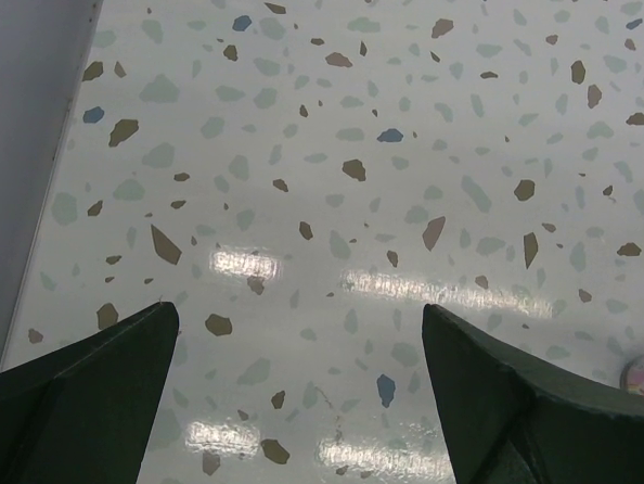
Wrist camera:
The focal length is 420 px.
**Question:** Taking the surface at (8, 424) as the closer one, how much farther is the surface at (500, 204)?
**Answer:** By about 9.9in.

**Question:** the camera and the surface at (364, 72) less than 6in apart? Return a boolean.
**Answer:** False

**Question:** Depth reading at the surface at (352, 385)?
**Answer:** Somewhere near 11.4in.

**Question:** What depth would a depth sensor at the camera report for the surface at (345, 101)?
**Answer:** Roughly 12.7in.

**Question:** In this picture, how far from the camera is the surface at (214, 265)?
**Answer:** I'd estimate 11.7in.

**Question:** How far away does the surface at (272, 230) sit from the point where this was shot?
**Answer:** Roughly 12.0in.

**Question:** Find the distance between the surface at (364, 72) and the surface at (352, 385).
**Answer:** Estimated: 9.2in.

